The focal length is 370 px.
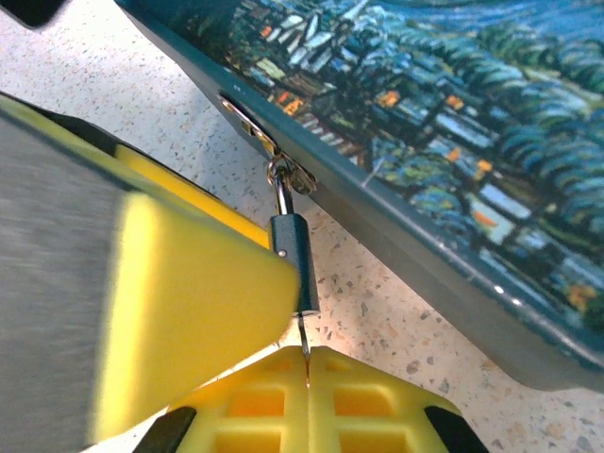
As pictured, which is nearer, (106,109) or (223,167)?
(223,167)

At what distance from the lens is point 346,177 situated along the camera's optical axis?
2.47 inches

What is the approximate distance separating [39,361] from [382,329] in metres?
0.094

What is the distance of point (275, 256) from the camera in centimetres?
6.8

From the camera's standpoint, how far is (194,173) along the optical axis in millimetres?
180

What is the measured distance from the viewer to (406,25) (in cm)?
6.6

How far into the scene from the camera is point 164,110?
211 mm

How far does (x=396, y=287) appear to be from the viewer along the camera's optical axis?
0.122 m

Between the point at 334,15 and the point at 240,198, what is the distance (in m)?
0.101

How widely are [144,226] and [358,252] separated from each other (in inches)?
3.70

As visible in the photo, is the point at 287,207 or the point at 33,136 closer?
the point at 33,136

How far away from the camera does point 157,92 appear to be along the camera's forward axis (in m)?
0.221

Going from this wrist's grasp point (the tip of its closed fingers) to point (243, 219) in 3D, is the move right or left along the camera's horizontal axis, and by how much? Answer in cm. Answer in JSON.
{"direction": "left", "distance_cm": 2.0}

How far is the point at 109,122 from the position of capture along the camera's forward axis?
229 millimetres

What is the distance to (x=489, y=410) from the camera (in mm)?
99

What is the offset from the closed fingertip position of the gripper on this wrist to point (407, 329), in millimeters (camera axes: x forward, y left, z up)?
(22, -31, 3)

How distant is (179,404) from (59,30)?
37.7 centimetres

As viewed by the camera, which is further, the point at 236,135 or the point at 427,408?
the point at 236,135

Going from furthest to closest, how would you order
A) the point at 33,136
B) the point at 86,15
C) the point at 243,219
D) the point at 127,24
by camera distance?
the point at 86,15
the point at 127,24
the point at 243,219
the point at 33,136

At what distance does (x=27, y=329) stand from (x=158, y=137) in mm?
176

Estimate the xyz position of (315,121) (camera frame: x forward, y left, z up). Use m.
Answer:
(0.066, -0.002, 0.020)

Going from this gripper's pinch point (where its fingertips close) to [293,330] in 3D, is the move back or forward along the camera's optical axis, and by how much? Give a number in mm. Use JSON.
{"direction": "forward", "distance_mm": 36}

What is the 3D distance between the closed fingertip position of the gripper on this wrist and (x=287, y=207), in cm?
4.1

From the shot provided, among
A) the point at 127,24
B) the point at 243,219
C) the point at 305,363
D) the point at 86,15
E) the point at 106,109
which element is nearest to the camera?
the point at 305,363

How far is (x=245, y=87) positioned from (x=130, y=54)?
22.8 centimetres

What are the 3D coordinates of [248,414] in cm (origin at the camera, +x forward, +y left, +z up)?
(7.4, 1.1, -3.7)

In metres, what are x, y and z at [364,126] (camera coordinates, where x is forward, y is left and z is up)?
(0.062, -0.010, 0.017)
